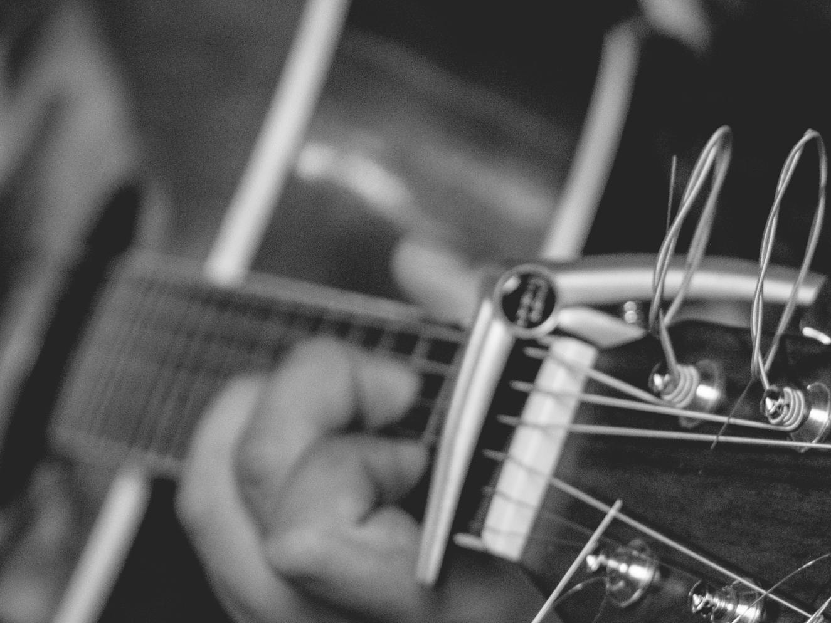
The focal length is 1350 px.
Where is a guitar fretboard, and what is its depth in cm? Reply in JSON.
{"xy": [215, 345], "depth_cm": 46.9}
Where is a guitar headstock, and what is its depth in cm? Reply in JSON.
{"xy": [788, 520], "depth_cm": 28.9}
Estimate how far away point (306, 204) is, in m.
0.487
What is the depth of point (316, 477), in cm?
36.1
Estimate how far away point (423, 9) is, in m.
0.497
